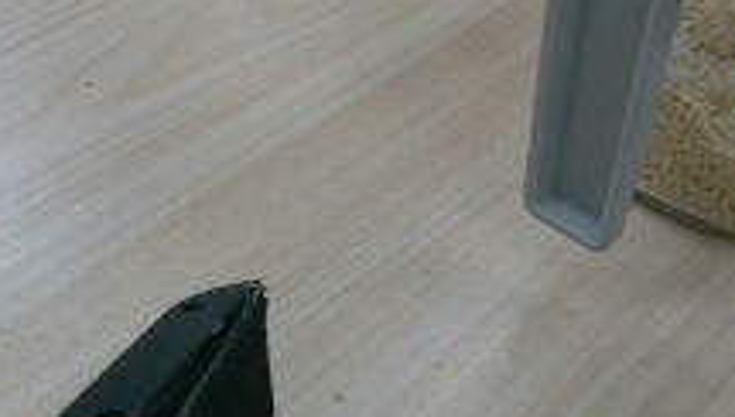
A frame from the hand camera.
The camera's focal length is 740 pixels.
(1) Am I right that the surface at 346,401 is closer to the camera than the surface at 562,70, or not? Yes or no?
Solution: No
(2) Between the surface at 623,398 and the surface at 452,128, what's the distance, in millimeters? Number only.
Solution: 94
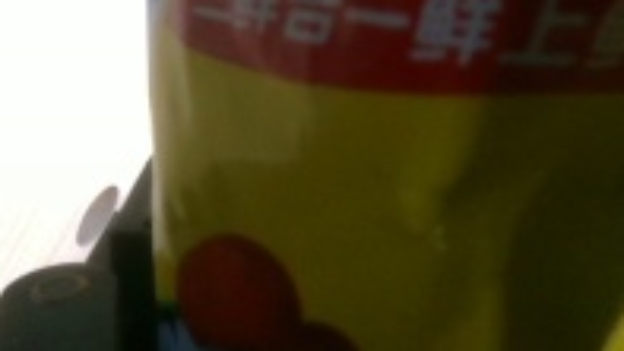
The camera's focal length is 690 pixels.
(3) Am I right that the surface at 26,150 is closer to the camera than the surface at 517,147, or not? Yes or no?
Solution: No
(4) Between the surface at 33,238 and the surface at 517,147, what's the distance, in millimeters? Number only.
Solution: 437
